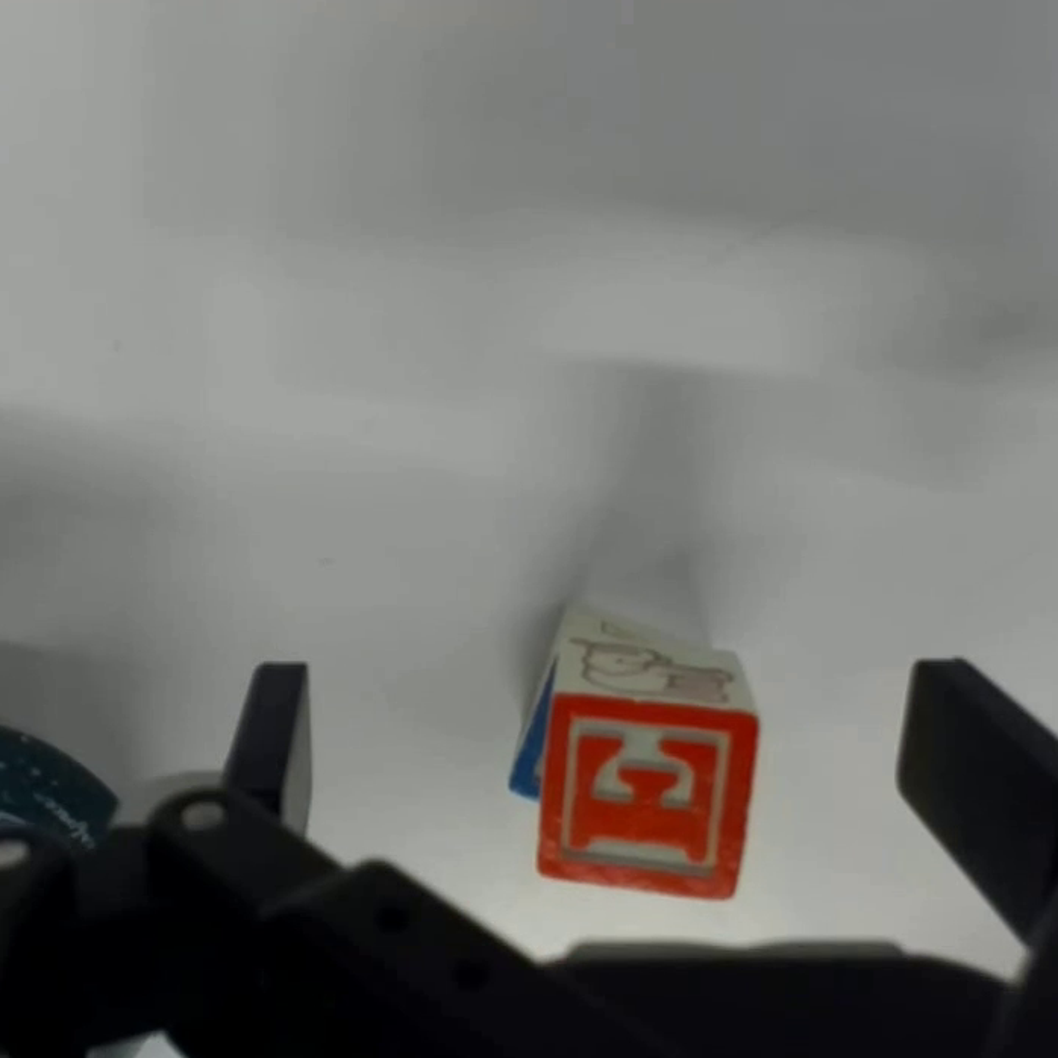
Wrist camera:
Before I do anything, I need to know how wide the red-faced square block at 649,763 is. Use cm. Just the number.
2.9
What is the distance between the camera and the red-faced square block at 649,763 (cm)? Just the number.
16.2
